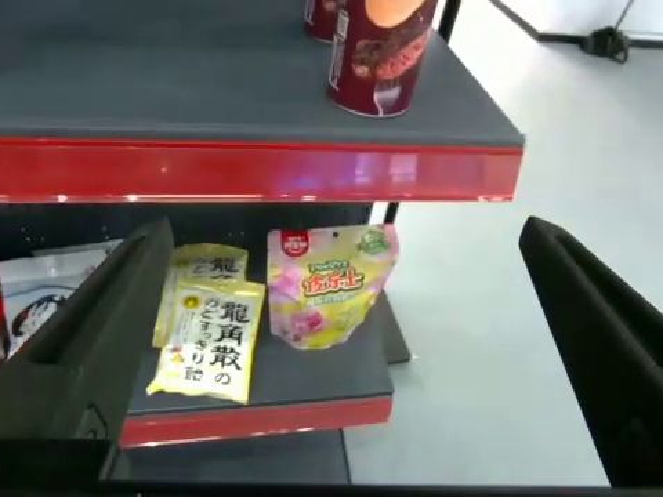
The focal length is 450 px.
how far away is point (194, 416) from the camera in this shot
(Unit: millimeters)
591
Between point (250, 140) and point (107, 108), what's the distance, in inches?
3.9
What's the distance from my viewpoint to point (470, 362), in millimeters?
1343
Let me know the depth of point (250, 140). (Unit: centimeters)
29.4
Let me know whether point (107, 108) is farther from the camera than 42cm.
No
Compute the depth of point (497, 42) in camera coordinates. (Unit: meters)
3.038
